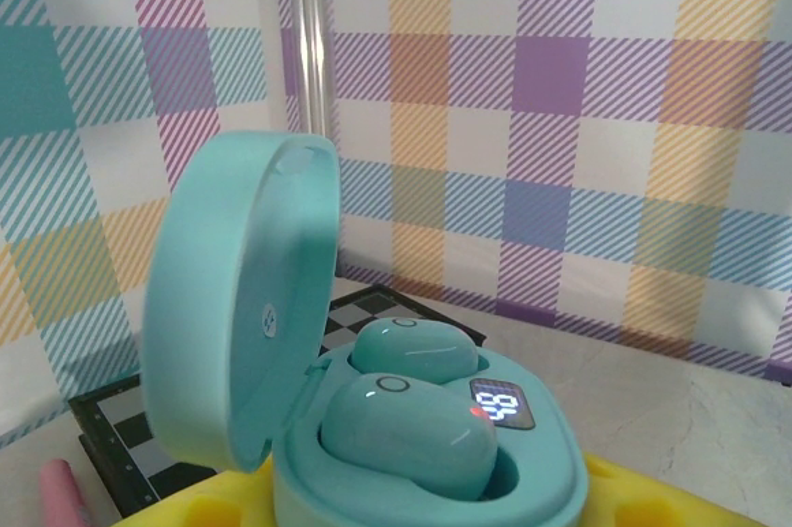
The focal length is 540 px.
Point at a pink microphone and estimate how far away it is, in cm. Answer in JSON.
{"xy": [66, 515], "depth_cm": 37.4}
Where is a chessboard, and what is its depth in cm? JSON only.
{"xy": [138, 474], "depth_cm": 39.2}
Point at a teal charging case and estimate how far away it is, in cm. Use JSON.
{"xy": [232, 283], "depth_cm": 4.8}
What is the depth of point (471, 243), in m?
0.778
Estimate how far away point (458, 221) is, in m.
0.775
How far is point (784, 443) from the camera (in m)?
0.493
